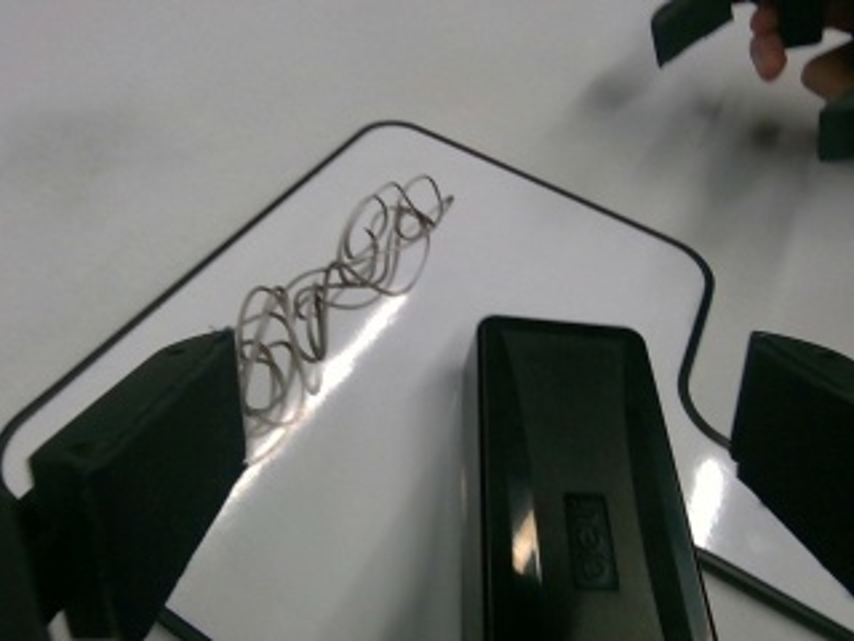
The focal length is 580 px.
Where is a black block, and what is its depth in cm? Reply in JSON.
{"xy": [580, 482], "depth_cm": 13.5}
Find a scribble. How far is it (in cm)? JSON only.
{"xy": [332, 287], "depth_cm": 20.0}
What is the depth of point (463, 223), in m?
0.228
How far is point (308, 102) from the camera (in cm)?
27.1
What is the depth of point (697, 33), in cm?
26.3
